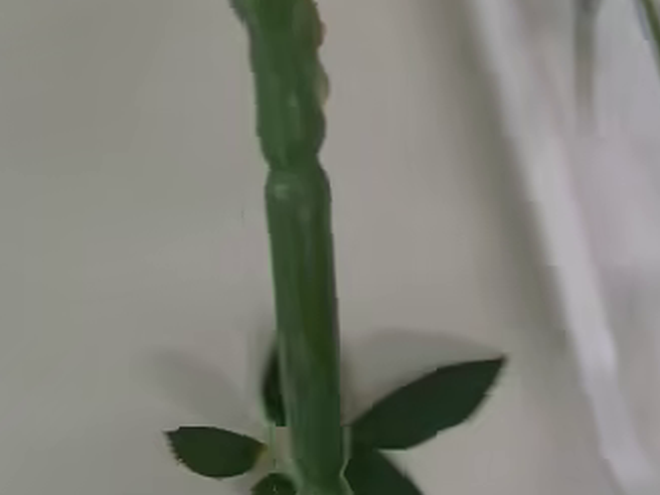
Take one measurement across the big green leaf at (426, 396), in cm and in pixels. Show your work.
Actual size: about 2.6 cm
Edge pixels: (417, 378), (444, 430)
Apparent size = sqrt((444 - 417)^2 + (430 - 378)^2) = 59 px
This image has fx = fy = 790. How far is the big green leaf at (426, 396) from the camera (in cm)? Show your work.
Distance = focal length * actual size / apparent size = 790 * 2.6 / 59 = 34.8 cm
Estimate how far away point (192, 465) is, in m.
0.381
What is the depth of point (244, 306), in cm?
35.5
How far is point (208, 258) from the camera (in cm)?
35.2
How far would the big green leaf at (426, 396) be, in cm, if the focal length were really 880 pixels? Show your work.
Distance = focal length * actual size / apparent size = 880 * 2.6 / 59 = 38.8 cm
